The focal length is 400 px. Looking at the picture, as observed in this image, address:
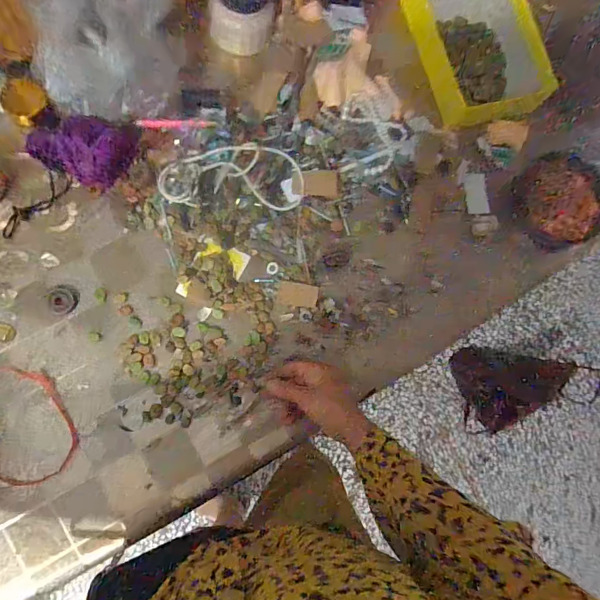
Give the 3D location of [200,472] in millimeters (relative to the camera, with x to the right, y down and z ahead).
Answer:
(-122, 211, 463)

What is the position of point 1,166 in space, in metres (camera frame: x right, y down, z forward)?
(-0.362, -0.158, 0.494)

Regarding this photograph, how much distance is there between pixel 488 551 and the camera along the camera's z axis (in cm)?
27.7

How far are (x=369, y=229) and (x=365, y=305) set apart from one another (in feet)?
0.343

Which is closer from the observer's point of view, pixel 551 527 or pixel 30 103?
pixel 30 103

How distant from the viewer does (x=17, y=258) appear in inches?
19.08

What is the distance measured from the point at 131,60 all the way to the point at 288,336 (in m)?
0.365

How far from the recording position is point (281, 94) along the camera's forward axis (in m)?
0.564

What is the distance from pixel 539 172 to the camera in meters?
0.615

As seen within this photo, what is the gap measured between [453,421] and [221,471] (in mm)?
1040

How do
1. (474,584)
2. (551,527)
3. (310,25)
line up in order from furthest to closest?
(551,527), (310,25), (474,584)

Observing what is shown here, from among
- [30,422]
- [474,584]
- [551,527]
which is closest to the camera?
[474,584]

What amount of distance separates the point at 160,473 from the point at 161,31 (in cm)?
51.1

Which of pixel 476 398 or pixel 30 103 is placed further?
pixel 476 398

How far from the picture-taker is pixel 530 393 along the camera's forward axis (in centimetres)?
136.9

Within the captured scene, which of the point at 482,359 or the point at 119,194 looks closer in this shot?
the point at 119,194

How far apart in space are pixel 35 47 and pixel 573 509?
1778mm

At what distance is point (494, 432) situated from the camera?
1.320 meters

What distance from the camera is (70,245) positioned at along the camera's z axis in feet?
1.643

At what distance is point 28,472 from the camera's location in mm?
429

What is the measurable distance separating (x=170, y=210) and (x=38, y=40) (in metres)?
0.220

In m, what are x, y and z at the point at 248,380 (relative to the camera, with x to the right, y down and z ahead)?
(-0.067, 0.105, 0.501)

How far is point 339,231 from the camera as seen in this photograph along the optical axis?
22.14 inches
